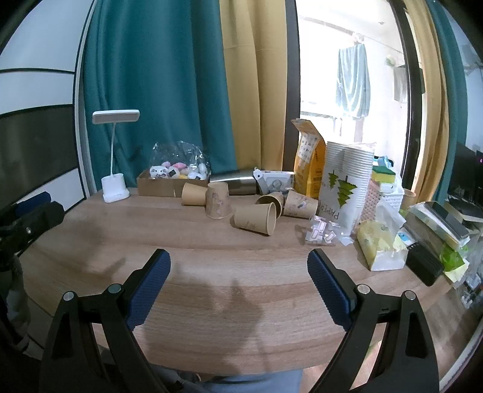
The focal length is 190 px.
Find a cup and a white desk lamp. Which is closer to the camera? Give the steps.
Cup: pixel (259, 219), depth ≈ 40.3 cm
White desk lamp: pixel (114, 190), depth ≈ 57.2 cm
Compare the depths: 40.3 < 57.2
Answer: cup
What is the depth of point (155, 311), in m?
0.22
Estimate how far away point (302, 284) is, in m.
0.28
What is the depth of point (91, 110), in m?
0.48
